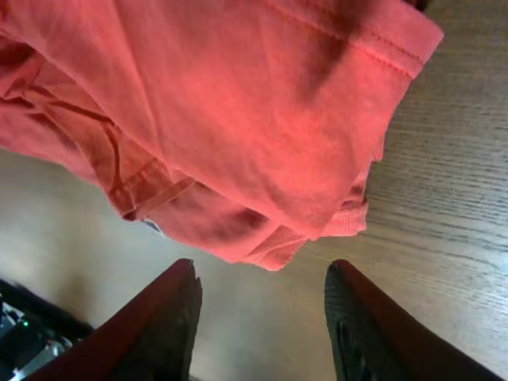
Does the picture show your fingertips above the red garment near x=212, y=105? no
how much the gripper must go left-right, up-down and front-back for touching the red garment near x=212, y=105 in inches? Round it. left 1 / up 2 / forward 3
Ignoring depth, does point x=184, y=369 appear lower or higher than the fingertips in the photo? lower
